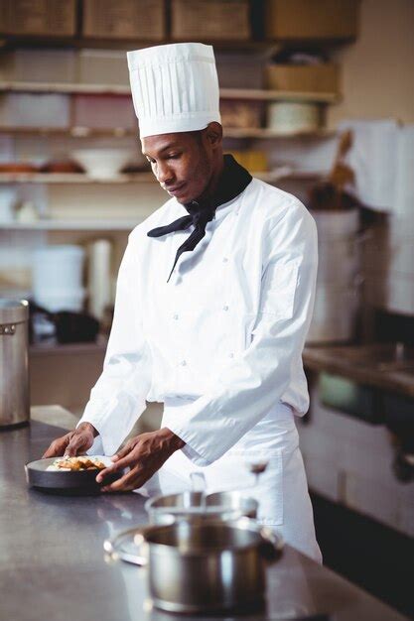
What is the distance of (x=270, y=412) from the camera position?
2.25 m

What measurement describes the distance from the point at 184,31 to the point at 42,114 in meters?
0.93

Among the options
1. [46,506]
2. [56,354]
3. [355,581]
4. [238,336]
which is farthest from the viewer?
[56,354]

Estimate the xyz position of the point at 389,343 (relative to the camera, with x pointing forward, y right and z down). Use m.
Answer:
(5.30, 1.03, 0.19)

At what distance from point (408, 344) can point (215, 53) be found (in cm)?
213

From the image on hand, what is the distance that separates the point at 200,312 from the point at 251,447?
1.14 ft

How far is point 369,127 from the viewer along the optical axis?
5.42 meters

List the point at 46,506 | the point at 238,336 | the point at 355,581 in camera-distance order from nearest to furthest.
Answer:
the point at 46,506, the point at 238,336, the point at 355,581

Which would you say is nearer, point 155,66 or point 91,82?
point 155,66

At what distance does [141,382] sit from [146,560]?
1195mm

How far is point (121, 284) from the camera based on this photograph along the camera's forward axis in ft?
8.19

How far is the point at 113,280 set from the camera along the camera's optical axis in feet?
19.0

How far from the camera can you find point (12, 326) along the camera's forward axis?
2.64 m

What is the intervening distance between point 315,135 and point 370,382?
6.53 feet

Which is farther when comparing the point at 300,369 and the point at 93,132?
the point at 93,132

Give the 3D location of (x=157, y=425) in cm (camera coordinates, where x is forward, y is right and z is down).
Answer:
(570, -30, 69)

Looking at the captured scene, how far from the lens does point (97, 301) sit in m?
5.61

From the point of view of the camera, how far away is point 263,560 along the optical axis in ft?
4.36

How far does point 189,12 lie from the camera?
17.3ft

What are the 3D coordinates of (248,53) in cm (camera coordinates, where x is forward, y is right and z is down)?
(574, 25, -157)

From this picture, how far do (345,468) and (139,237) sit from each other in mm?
3135

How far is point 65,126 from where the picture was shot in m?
5.39

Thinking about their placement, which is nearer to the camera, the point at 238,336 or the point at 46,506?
the point at 46,506
